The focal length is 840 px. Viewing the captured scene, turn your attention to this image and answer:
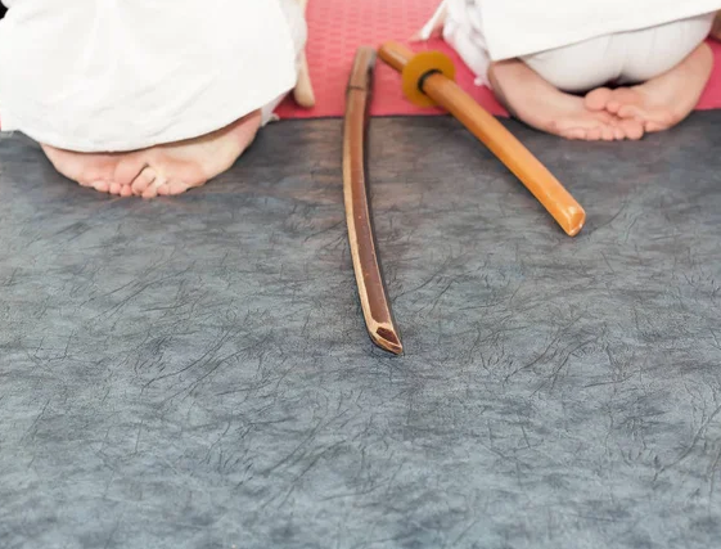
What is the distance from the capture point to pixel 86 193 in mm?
1329

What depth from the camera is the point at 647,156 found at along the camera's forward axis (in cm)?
139

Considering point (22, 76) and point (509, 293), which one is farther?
point (22, 76)

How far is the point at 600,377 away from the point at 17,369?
2.18ft

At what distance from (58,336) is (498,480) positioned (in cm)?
55

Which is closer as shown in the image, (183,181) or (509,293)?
(509,293)

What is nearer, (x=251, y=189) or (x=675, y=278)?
(x=675, y=278)

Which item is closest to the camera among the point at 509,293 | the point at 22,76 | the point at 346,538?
the point at 346,538

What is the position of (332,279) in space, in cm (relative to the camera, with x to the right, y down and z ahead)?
(-4, 1, 112)

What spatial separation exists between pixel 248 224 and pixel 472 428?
515 millimetres

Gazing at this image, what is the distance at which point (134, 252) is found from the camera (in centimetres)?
118

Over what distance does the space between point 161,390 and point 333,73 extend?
98 cm

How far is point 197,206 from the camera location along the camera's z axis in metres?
1.29

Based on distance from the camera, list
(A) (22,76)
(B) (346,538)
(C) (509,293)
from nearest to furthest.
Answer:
(B) (346,538), (C) (509,293), (A) (22,76)

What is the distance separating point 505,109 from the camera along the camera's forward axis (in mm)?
1564

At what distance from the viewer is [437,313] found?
41.2 inches

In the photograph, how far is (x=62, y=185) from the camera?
1350mm

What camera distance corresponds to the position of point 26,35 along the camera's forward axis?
1.26 metres

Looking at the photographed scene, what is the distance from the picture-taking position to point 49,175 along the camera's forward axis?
1.38 meters

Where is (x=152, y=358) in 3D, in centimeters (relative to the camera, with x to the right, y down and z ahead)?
(-24, 10, 98)

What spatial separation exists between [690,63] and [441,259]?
696 millimetres

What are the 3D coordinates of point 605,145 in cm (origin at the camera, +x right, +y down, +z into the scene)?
(41, -22, 142)
